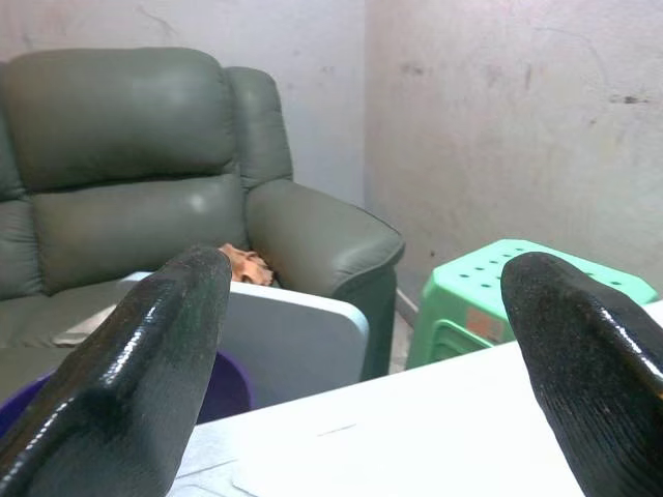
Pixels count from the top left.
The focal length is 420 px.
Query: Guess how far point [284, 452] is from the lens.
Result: Maybe 20.2 cm.
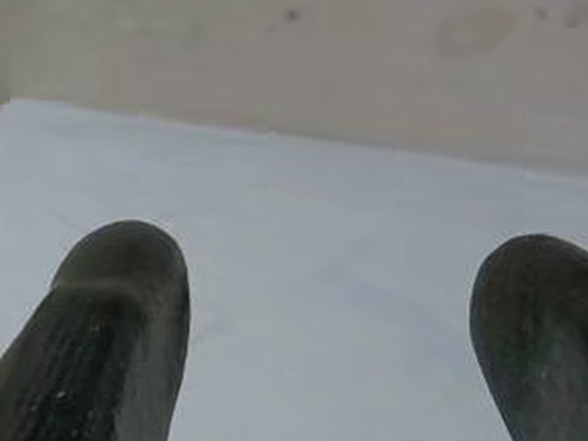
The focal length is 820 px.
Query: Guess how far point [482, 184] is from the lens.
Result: Maybe 81.6 cm.
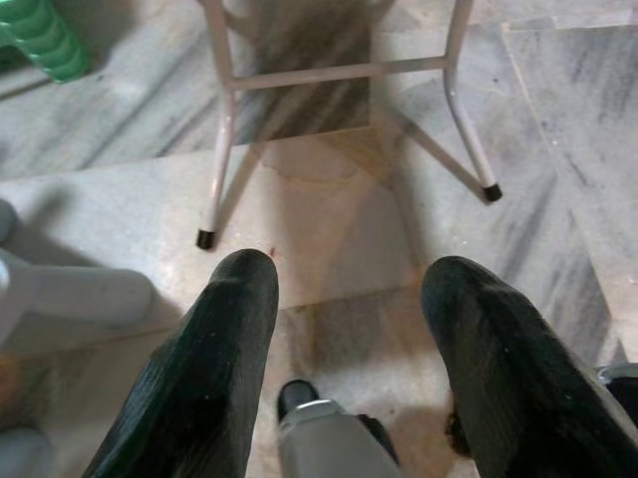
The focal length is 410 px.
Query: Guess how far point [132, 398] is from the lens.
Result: Maybe 5.8 cm.
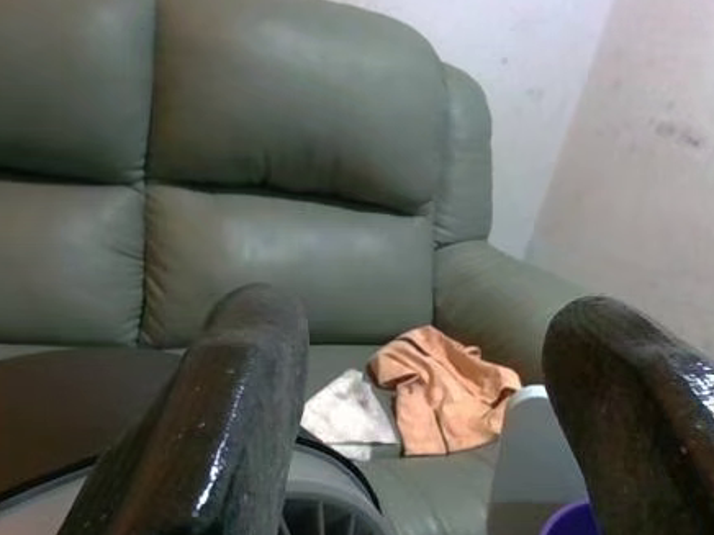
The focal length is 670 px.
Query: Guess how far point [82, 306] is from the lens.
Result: Maybe 96.6 cm.
